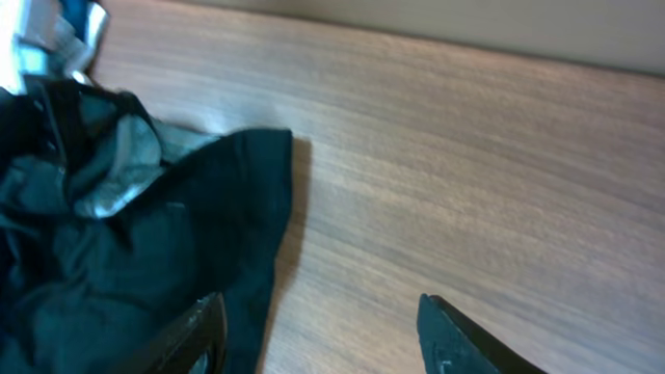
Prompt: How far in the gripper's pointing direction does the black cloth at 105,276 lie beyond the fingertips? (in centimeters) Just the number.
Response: 23.3

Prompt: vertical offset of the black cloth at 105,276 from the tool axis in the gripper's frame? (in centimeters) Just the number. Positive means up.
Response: -18.4

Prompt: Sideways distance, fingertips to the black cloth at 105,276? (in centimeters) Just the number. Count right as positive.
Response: -25.9

